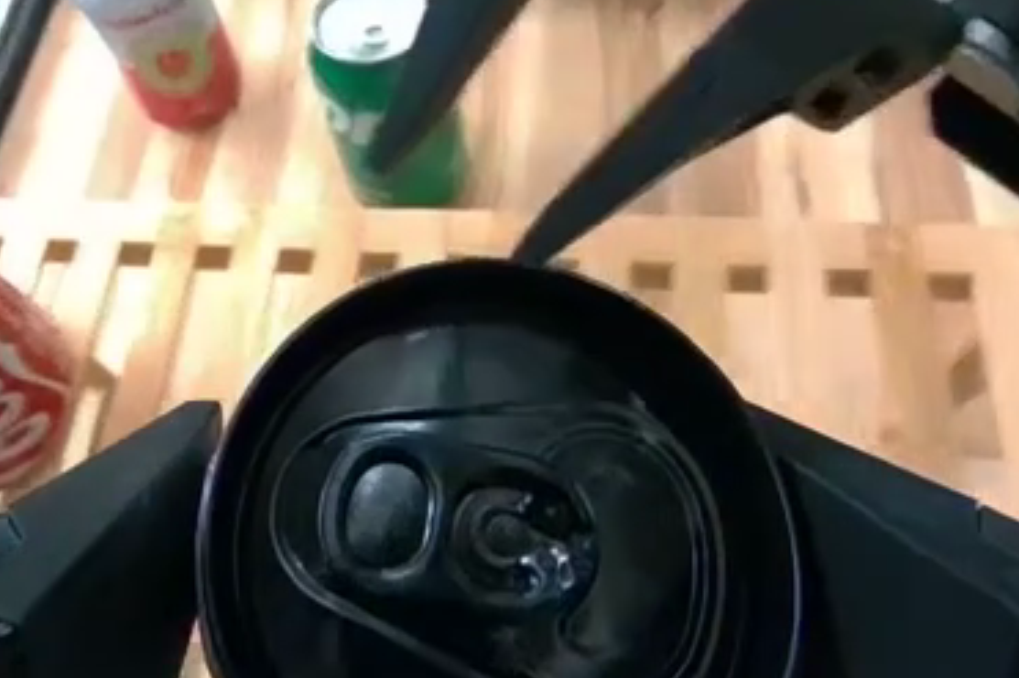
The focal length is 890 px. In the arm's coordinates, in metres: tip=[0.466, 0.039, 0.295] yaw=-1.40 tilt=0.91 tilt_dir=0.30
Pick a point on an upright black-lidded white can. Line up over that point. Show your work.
Upright black-lidded white can: pixel (495, 528)
Where the gripper would land: (470, 442)
Offset right in the picture ≈ 0.003 m
Offset up in the picture ≈ -0.017 m
Picture right, in the arm's axes = (cos(yaw), sin(yaw)) = (cos(-1.40), sin(-1.40)) = (0.170, -0.985)
Picture up, in the arm's axes = (-sin(yaw), cos(yaw)) = (0.985, 0.170)
Move = offset right × picture right + offset up × picture up = 0.003 × (0.170, -0.985) + (-0.017) × (0.985, 0.170) = (-0.016, -0.006) m
Target = tip + move = (0.466, 0.039) + (-0.016, -0.006) = (0.450, 0.033) m
Distance to move = √((-0.016)² + (-0.006)²) = 0.017 m
Lined up before the move (within 0.02 m)? 0.017 < 0.02, so yes
